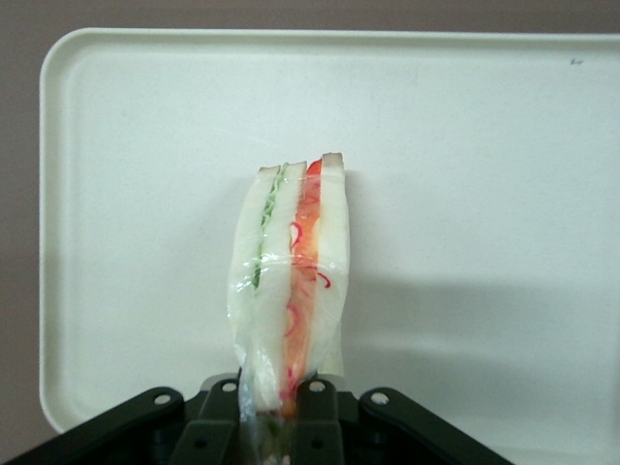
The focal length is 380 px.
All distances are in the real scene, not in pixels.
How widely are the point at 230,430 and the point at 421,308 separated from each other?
16.6cm

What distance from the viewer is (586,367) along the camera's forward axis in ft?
0.741

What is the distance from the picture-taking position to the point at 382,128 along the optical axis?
0.229 meters

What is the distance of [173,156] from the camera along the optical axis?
0.241 meters

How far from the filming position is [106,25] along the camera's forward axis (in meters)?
0.242

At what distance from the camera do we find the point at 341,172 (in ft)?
0.587

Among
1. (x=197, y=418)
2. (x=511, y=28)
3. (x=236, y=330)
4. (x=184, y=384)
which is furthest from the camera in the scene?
(x=184, y=384)

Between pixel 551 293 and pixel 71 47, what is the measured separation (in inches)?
13.30

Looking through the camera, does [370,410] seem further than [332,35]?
No

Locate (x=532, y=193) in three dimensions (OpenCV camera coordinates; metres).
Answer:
(0.131, -0.026, 0.223)

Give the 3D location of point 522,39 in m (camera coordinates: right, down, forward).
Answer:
(0.122, -0.115, 0.217)

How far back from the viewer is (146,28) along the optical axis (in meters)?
0.239

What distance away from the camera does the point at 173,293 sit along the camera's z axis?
24.6 centimetres

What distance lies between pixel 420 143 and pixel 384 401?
0.165m

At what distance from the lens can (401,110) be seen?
8.95 inches

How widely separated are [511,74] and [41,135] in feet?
0.976

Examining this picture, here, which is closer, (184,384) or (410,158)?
(410,158)

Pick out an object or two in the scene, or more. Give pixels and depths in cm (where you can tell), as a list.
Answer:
- tray (485, 145)
- wrapped sandwich (291, 262): 14.0 cm
